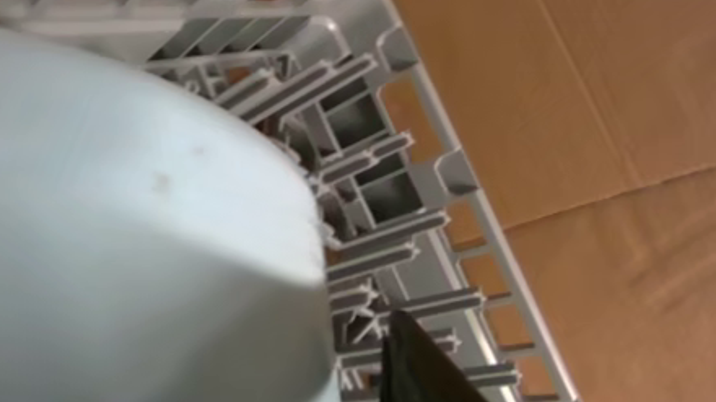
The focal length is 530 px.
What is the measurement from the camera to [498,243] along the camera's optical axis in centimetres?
37.0

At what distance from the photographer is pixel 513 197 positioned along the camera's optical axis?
0.504 meters

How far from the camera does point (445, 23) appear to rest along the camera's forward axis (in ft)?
1.554

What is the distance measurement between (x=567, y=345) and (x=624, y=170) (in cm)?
18.0

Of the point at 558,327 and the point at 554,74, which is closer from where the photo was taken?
the point at 554,74

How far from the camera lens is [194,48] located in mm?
290

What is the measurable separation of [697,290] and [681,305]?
1.8cm

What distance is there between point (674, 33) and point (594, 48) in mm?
53

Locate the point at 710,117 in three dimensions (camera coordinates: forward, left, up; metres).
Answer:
(0.421, -0.263, 0.063)

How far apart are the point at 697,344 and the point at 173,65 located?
47.9 centimetres

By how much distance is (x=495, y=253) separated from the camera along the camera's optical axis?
37.2cm

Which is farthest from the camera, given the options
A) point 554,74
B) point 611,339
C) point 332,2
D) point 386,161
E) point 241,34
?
point 611,339

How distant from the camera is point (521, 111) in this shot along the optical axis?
1.554ft

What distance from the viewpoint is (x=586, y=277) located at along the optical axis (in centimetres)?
50.2

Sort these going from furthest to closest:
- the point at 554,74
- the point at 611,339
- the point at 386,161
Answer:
the point at 611,339, the point at 554,74, the point at 386,161

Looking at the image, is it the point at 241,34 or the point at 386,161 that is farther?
the point at 386,161

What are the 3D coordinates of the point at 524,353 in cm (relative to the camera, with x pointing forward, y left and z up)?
(38.4, -11.3, -10.5)

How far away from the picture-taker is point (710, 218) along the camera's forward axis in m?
0.447

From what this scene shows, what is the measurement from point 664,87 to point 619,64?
36 millimetres

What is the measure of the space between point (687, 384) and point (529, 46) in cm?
32.5

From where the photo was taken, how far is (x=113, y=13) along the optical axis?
211mm

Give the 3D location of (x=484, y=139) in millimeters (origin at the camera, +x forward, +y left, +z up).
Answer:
(495, -114, 57)

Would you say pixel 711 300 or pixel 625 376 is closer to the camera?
pixel 711 300
